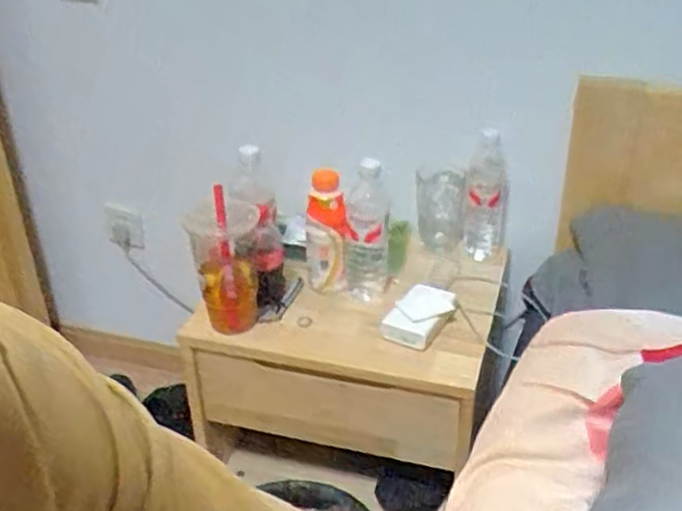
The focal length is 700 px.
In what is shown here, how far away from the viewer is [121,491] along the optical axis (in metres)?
0.24

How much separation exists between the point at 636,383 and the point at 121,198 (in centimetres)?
113.7

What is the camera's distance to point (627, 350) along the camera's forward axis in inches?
31.06

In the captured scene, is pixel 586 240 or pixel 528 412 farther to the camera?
pixel 586 240

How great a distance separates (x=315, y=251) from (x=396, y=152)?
0.822ft

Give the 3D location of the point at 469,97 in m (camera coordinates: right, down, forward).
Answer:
(0.184, -0.227, 0.998)

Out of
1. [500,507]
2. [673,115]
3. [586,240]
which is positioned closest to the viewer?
[500,507]

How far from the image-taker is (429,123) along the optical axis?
1.10m

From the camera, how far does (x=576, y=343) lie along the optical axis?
32.47 inches

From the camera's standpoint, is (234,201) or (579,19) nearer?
(579,19)

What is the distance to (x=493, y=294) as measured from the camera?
3.572 ft

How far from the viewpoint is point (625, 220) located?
3.472ft

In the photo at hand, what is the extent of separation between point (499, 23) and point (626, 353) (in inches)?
15.65

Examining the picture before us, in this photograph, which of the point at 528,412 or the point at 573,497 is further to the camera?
the point at 528,412

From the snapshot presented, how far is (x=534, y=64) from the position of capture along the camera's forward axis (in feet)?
2.72

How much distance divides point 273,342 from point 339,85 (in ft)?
1.43

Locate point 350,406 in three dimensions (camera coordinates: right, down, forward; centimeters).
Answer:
(1.4, 21.4, 99.3)

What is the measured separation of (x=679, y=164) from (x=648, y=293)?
0.20 m

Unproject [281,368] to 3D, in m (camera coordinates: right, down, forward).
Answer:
(-0.084, 0.161, 1.010)

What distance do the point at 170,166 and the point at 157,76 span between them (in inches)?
7.25

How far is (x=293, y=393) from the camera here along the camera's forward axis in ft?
3.35

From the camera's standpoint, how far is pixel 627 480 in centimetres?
51.8

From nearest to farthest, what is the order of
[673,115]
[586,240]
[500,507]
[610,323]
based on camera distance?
[500,507], [610,323], [673,115], [586,240]
